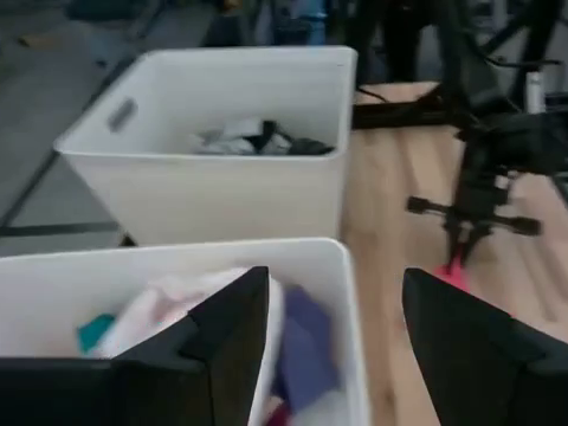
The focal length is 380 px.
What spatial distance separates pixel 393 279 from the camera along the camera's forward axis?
0.599 m

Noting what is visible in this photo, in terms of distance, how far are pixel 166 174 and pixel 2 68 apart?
3973mm

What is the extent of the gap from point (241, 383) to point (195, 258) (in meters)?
0.296

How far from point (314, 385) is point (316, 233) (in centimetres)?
27.6

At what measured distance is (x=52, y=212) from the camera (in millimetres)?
2134

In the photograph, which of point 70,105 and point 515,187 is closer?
point 515,187

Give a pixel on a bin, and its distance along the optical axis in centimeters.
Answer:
(146, 278), 38.1 centimeters

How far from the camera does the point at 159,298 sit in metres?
0.387

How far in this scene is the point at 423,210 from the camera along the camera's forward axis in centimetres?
55.6

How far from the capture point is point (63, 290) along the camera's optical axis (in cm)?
39.2

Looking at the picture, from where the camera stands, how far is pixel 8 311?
0.396m

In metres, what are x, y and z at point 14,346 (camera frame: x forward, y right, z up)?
(0.398, -0.273, -0.136)

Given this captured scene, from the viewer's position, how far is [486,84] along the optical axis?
486mm

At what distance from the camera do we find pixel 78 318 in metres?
0.421

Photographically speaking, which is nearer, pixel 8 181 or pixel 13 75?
pixel 8 181

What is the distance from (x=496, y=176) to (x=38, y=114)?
10.561 feet

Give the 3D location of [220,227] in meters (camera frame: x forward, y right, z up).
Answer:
(0.602, -0.097, -0.023)
